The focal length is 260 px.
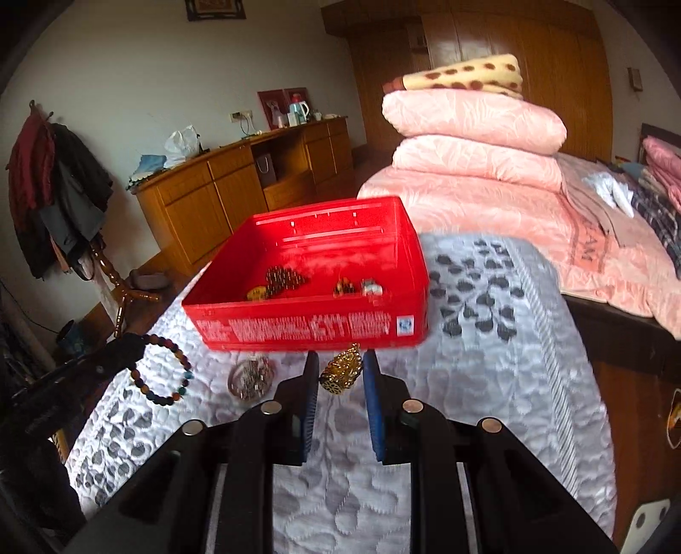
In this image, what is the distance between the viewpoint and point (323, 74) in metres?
2.570

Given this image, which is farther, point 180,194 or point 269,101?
point 269,101

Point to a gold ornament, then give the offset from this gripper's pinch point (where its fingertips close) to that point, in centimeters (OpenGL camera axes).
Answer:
(342, 370), offset (0.0, -0.3, 0.5)

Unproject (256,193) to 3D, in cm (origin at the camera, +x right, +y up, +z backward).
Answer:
(-62.6, 71.8, -177.0)

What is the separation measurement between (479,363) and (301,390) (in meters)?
0.186

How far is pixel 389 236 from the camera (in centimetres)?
41.1

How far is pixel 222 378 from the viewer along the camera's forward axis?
0.245 meters

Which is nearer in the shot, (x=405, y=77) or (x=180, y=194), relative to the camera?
(x=405, y=77)

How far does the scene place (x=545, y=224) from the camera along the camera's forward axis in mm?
529

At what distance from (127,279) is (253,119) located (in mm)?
1808

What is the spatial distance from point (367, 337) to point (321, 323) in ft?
0.146

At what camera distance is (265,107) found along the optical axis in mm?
2069

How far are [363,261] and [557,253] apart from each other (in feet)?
1.936

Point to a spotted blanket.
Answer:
(468, 73)

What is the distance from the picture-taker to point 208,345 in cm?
27.1

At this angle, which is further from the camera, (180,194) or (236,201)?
(236,201)

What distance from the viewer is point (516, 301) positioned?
25.4 centimetres

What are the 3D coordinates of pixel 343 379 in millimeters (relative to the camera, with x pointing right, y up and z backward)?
(1, -43, -123)

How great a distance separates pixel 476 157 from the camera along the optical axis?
701 mm

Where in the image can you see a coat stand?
[55, 192]
